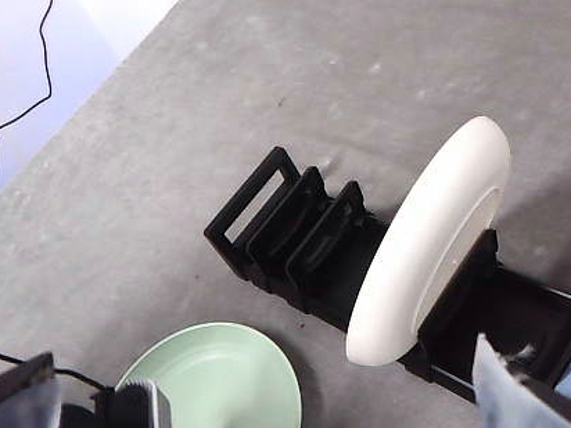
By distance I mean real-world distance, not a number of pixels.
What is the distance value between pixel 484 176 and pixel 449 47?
393mm

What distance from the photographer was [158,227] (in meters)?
0.740

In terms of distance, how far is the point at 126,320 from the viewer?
2.194 feet

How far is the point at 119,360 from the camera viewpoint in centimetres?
63.8

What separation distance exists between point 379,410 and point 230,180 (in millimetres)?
344

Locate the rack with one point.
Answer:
[295, 232]

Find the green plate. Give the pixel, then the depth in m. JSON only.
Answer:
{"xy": [221, 420], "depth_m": 0.551}

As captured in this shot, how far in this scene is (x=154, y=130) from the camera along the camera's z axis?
0.863 metres

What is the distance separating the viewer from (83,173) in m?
0.861

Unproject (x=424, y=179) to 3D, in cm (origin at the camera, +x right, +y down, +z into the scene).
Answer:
(8.2, -2.0, 37.2)

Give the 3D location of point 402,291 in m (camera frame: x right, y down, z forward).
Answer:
(0.072, 0.048, 0.381)

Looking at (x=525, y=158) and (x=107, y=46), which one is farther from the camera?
(x=107, y=46)

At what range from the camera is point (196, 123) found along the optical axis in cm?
83.9

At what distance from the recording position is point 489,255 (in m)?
0.511

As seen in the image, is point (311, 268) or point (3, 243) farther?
point (3, 243)

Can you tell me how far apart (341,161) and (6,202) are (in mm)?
497

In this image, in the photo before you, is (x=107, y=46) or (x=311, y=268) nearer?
(x=311, y=268)

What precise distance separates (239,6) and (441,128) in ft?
1.473

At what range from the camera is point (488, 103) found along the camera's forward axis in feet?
2.201
